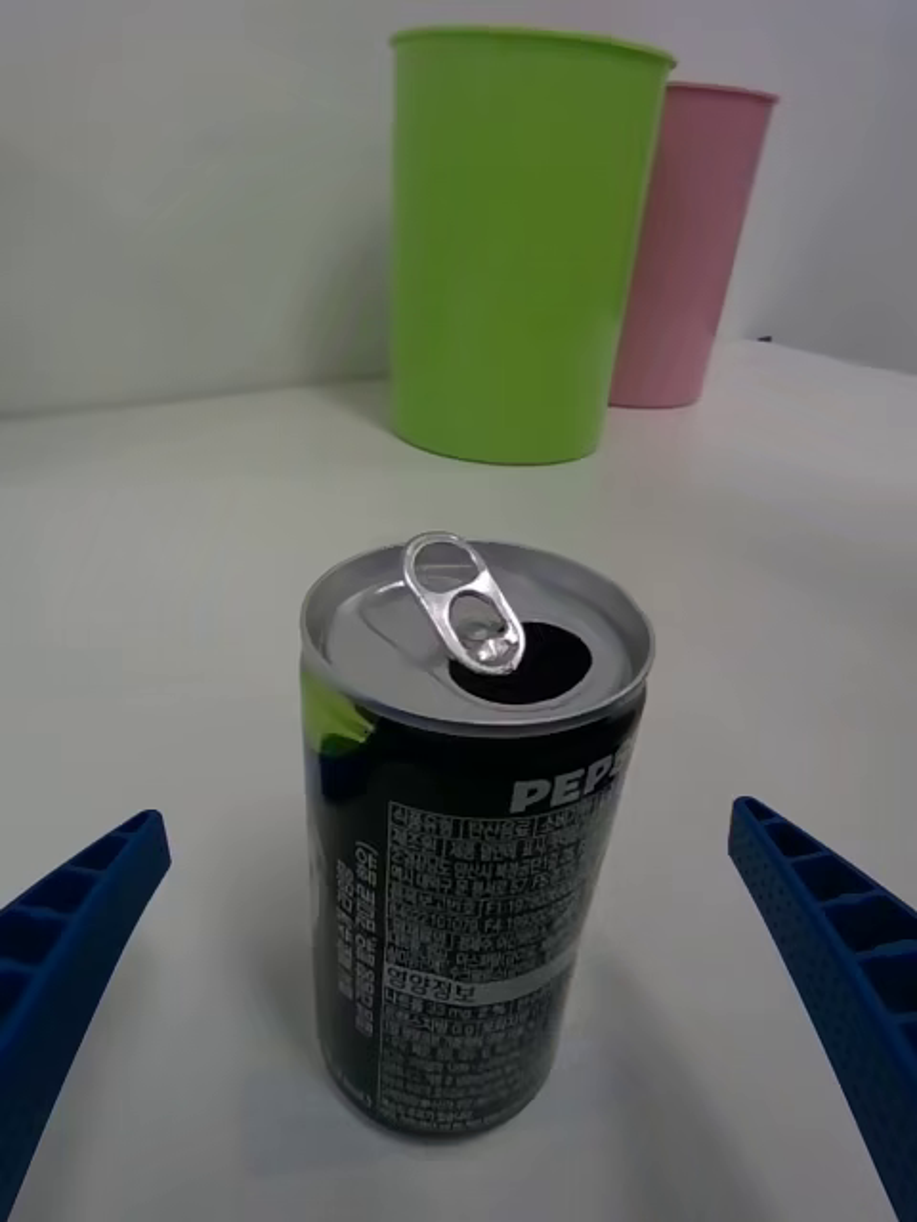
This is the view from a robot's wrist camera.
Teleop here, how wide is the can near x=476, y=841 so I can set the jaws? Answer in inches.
1.9 in
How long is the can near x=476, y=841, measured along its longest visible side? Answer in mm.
113 mm
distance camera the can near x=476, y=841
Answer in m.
0.101 m
